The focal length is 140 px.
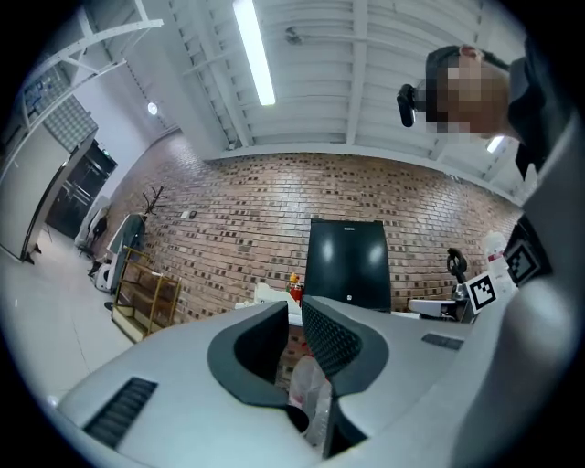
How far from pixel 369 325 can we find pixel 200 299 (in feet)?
4.469

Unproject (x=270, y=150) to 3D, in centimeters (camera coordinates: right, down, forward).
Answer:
(-32.9, -115.2, 175.3)

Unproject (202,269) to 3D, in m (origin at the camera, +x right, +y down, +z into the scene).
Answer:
(-0.835, 0.339, 1.109)

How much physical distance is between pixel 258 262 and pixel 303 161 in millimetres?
1286

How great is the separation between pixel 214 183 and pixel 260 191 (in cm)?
73.0

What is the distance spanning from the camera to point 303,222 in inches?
47.63

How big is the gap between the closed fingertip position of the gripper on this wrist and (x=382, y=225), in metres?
0.757

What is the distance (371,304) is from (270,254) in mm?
810

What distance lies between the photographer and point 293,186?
4.607ft

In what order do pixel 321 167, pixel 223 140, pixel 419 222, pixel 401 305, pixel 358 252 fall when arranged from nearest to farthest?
pixel 358 252
pixel 401 305
pixel 419 222
pixel 321 167
pixel 223 140

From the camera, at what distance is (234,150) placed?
74.26 inches

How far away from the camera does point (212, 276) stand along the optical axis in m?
1.073

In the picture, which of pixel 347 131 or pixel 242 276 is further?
pixel 347 131

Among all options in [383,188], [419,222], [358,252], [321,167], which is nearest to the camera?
[358,252]

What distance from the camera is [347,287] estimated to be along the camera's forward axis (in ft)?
1.908

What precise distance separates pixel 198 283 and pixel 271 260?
71.3cm

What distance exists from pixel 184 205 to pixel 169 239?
0.490 metres

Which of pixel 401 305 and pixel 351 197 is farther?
pixel 351 197

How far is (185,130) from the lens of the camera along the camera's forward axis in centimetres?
141.9

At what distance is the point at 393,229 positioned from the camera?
42.32 inches

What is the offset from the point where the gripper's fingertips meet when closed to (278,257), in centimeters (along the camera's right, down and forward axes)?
(-13.1, 14.9, 98.6)

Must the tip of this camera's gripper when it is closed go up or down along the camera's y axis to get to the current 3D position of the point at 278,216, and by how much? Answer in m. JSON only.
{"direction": "up", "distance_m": 0.204}

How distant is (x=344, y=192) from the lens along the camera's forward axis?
1.307 metres

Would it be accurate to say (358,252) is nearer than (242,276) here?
Yes

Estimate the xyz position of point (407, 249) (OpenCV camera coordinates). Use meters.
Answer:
(0.973, 0.152, 0.982)

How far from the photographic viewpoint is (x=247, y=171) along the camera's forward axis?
1.609m

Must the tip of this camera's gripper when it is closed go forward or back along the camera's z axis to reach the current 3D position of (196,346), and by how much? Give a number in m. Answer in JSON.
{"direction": "back", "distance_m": 0.060}
